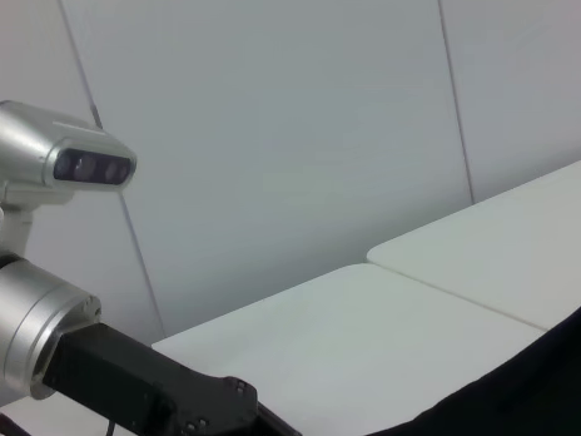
1. Looking at this photo, would you say the spot at (242, 252) is nearer to the camera than the spot at (417, 384)? Return a boolean.
false
2. Camera-to-spot at (488, 256) range? (in centimetres) Digits only.
72.5
3. I'd like the distance from the camera to the spot at (19, 264). (in centimetres) Digits only.
42.4
4. How far is the spot at (197, 166) from me, looking through this camera? (in centimetres) Digits only.
77.2
5. Measure how much further back the spot at (207, 138) is relative to the spot at (25, 167). (in centimetres) Digits only.
37.8
